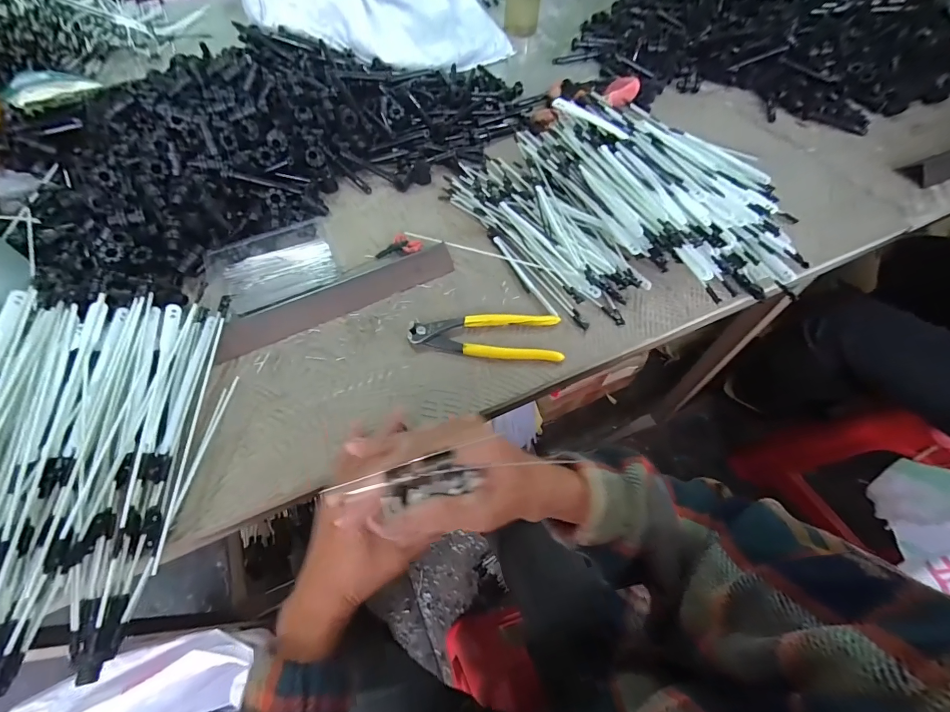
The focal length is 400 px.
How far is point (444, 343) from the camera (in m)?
0.422
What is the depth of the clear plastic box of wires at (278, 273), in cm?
48.2
